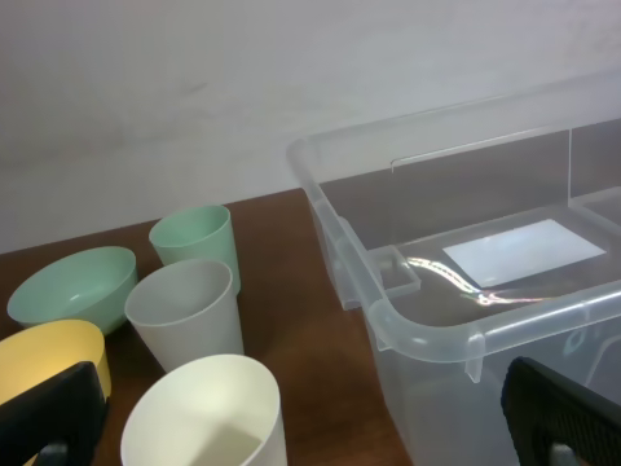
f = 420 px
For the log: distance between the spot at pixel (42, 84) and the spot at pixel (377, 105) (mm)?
About 440 mm, straight-line.
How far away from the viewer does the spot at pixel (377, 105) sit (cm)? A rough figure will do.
Estimated at 60 cm.
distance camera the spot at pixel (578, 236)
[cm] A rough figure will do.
I'd say 41 cm.
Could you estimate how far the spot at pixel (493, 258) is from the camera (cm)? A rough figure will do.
Depth: 40 cm.
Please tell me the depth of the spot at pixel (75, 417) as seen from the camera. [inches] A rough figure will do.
About 3 in from the camera.
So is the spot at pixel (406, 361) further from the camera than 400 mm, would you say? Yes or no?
no
